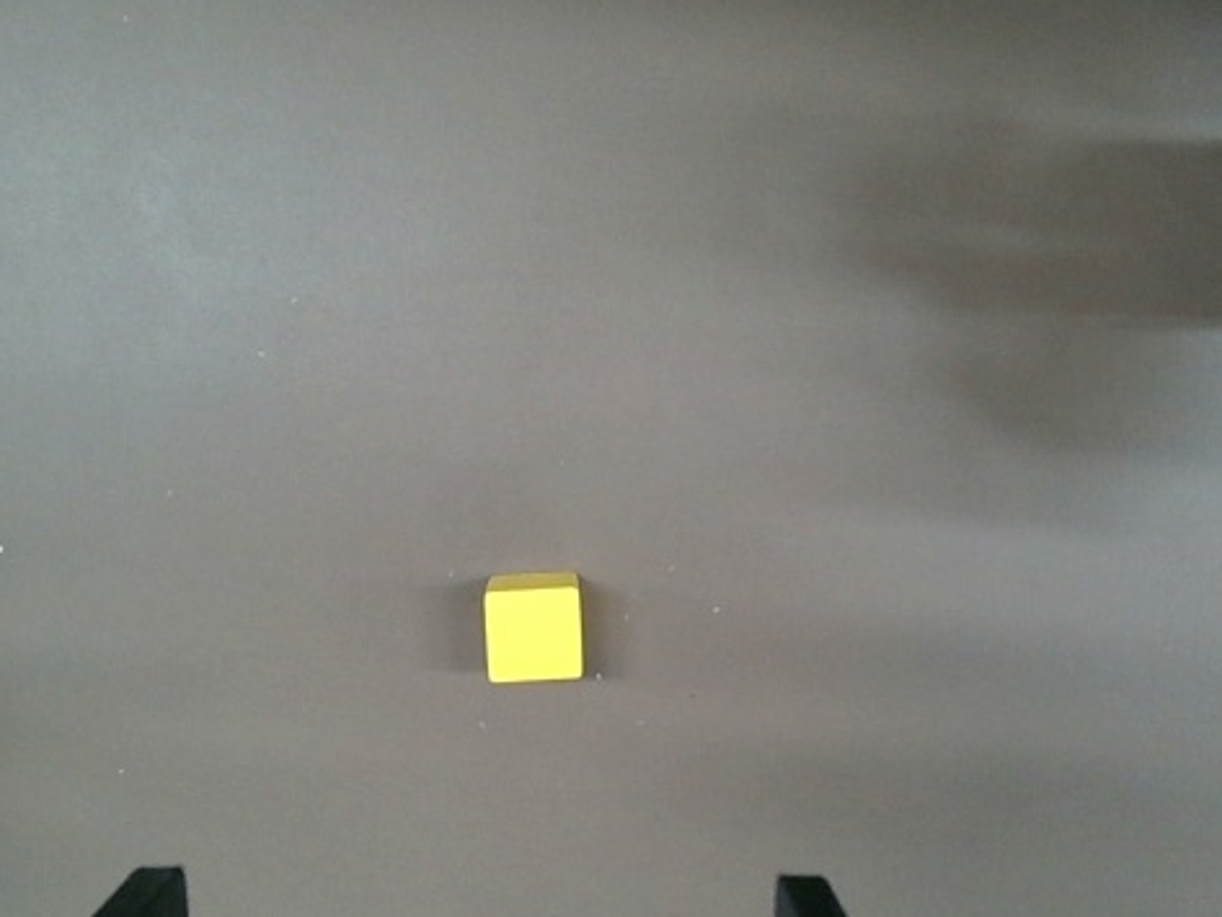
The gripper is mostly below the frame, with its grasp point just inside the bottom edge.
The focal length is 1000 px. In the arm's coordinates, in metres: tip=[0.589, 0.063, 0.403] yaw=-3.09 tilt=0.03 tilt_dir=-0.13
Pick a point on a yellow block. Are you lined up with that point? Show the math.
Yellow block: at (530, 610)
Going straight down, the gripper lands at: (551, 561)
Gap right in the picture ≈ -0.010 m
Gap up in the picture ≈ -0.019 m
Picture right, in the arm's axes = (cos(yaw), sin(yaw)) = (cos(-3.09), sin(-3.09)) = (-0.999, -0.052)
Picture up, in the arm's axes = (-sin(yaw), cos(yaw)) = (0.052, -0.999)
Move = gap right · picture right + gap up · picture up = -0.010 · (-0.999, -0.052) + (-0.019) · (0.052, -0.999) = (0.009, 0.020) m
New position = tip + move = (0.589, 0.063) + (0.009, 0.020) = (0.598, 0.083) m
Distance to move = √(0.009² + 0.020²) = 0.022 m
Lined up (within 0.02 m)? 0.022 ≥ 0.02, so no
